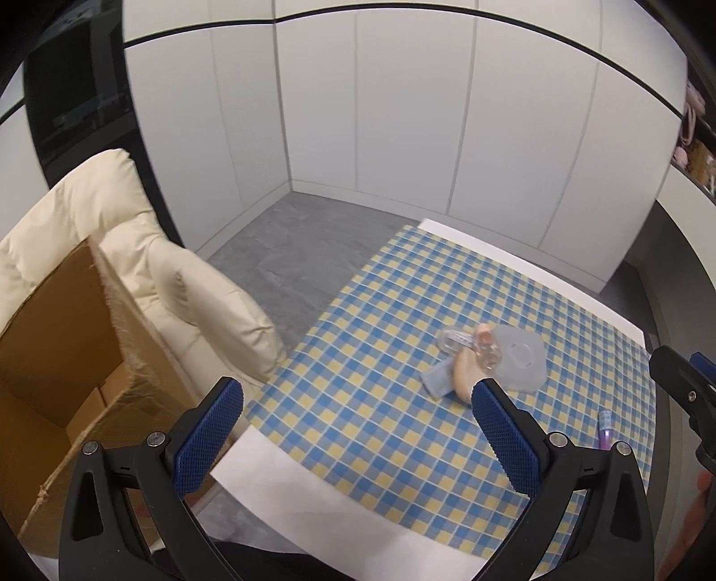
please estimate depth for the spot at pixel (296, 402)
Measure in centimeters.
Looks like 28.5 centimeters.

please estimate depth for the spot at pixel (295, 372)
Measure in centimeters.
Looks like 30.9 centimeters.

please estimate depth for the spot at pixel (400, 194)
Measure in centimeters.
Looks like 123.0 centimeters.

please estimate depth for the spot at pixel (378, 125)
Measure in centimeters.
Looks like 101.4 centimeters.

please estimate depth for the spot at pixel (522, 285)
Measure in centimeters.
Looks like 40.2 centimeters.

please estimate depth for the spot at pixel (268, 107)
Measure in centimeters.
Looks like 104.0 centimeters.

